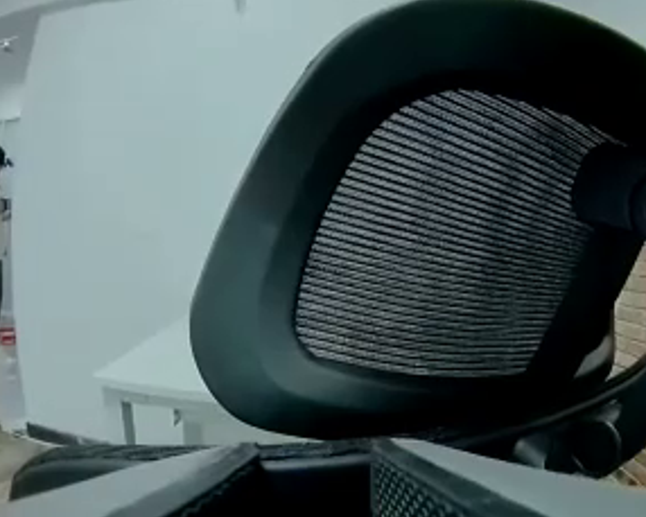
Looking through the camera, point (35,387) is about 131 cm away.
The nearer to the camera, of point (80,109) and point (631,299), is point (631,299).
From the lens, point (93,220) is about 126 cm away.
The range from the camera to point (44,48) is 120 cm.
